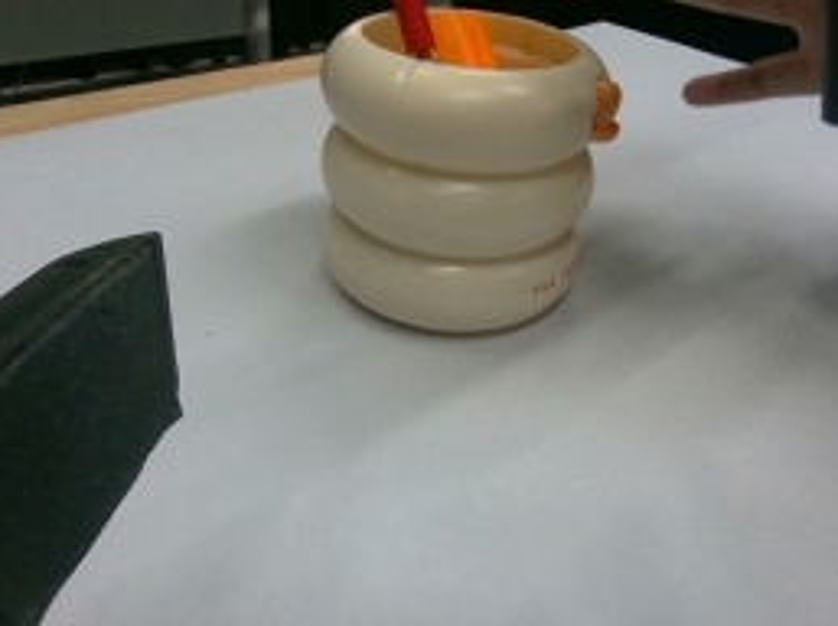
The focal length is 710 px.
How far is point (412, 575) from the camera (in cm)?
18.0
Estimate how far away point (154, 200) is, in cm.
33.1
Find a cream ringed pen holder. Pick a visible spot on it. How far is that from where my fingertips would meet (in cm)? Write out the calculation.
Where the fingertips would meet: at (513, 283), depth ≈ 11.4 cm
Cream ringed pen holder: at (454, 145), depth ≈ 22.2 cm
Forward = object depth − fingertip depth = 22.2 − 11.4 = 10.8 cm
Right of the fingertips ≈ -0.9 cm
Down from the fingertips ≈ -3.6 cm
Distance = √(forward² + right² + down²) = √(10.8² + (-0.9)² + (-3.6)²) = 11.4 cm
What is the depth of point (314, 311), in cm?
27.0
